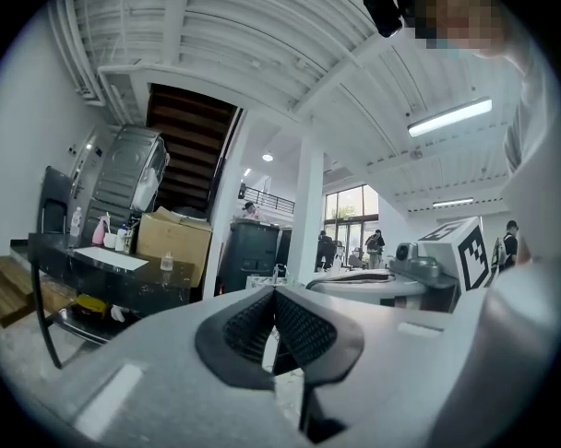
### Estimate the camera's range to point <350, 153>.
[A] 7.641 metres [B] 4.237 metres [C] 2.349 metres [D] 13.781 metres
C

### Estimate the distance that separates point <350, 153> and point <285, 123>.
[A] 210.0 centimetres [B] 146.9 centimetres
B

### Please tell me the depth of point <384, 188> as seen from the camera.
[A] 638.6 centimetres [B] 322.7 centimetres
B

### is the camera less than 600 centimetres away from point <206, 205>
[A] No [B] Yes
B

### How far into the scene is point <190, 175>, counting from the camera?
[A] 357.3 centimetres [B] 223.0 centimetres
B

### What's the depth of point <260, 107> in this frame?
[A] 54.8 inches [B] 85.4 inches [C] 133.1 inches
A

